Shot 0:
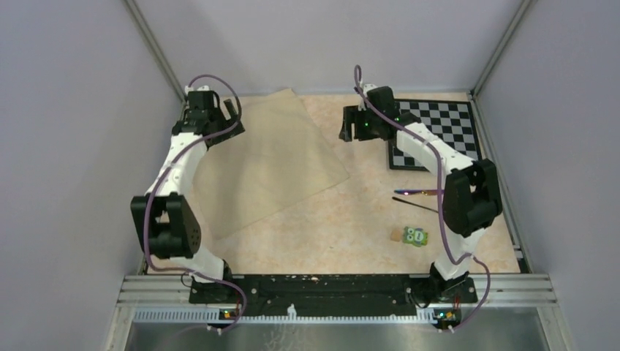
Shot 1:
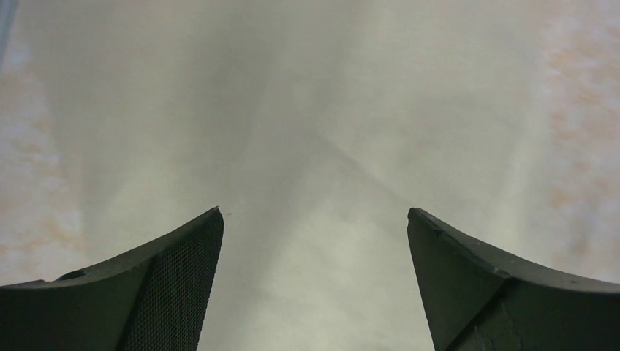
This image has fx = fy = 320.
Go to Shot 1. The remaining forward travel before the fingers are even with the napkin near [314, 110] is 16cm.
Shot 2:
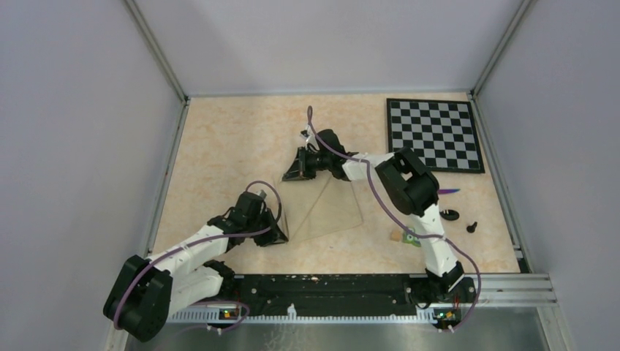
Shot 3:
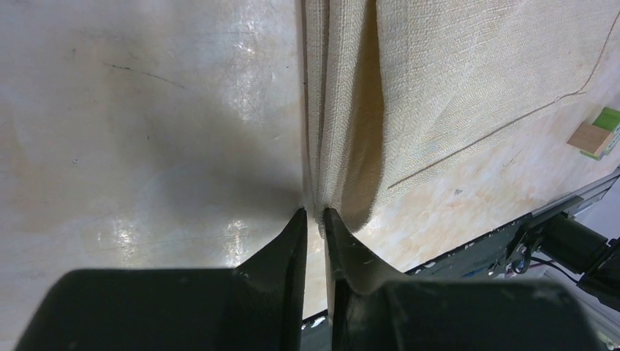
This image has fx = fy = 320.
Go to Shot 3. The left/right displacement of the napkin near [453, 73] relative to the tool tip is 7cm right.
